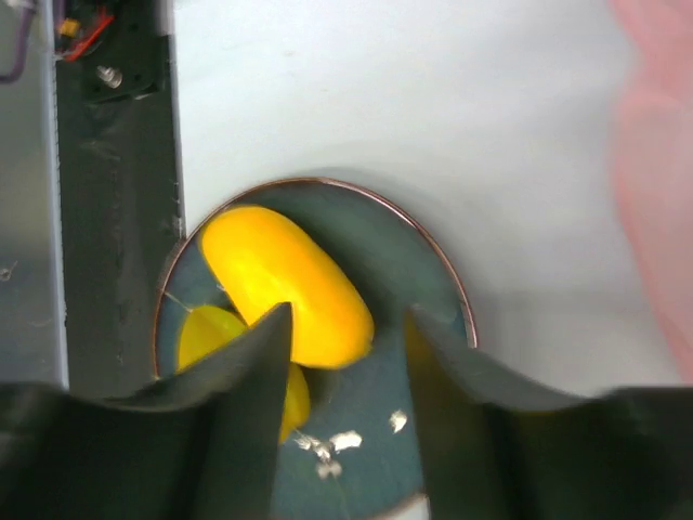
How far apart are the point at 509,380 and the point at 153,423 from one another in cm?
6.2

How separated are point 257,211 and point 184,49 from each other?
6.78 inches

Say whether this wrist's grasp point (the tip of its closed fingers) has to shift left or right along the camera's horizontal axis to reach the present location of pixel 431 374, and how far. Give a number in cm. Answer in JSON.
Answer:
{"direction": "right", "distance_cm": 2.6}

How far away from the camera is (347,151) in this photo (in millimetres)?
286

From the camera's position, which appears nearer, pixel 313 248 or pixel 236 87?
pixel 313 248

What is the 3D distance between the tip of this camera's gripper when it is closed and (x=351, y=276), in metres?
0.118

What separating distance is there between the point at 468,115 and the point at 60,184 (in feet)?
1.089

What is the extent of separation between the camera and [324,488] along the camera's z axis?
0.868 feet

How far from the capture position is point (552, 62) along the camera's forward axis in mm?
247

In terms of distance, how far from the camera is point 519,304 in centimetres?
24.8

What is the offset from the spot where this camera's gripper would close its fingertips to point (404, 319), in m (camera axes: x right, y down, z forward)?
(0.037, 0.020, 0.103)

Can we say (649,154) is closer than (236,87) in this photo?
Yes

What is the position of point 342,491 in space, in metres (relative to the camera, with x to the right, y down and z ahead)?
(0.000, 0.143, 0.260)

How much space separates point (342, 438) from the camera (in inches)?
10.52

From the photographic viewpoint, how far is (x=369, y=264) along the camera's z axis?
0.855 ft

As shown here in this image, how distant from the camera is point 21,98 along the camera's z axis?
38.2cm

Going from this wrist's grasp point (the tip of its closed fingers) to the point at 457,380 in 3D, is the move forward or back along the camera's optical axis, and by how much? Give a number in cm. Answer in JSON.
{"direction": "back", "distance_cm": 5.9}

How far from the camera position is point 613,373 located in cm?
23.2

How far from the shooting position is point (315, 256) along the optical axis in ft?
0.776

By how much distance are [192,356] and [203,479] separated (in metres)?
0.195

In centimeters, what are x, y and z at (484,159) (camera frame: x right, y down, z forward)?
(8.5, -5.8, 25.8)

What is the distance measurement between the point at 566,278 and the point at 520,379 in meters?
0.182

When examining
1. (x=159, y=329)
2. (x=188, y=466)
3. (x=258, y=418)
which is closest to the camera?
(x=188, y=466)

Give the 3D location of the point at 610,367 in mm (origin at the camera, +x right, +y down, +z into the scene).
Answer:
(147, 61, 232)

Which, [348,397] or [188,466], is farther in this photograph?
[348,397]

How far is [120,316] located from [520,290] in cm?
29.3

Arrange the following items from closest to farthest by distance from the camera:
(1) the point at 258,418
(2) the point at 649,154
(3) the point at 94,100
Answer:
(1) the point at 258,418 < (2) the point at 649,154 < (3) the point at 94,100
